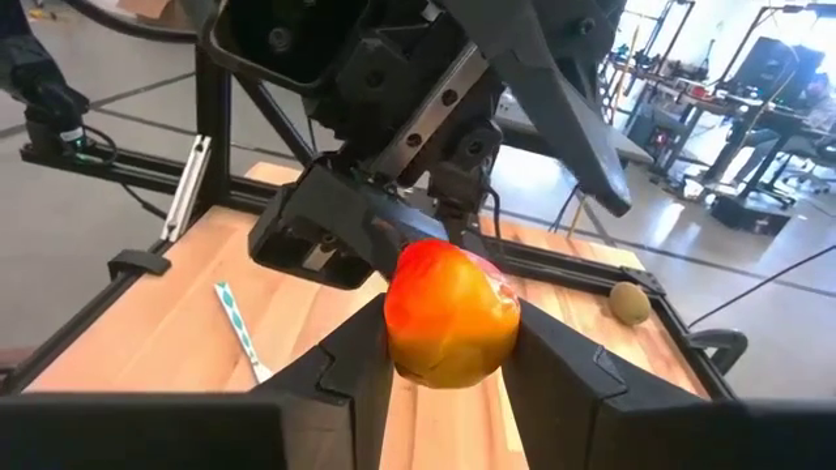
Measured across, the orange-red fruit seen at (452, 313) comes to 3 cm.
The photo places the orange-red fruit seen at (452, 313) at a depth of 8 cm.
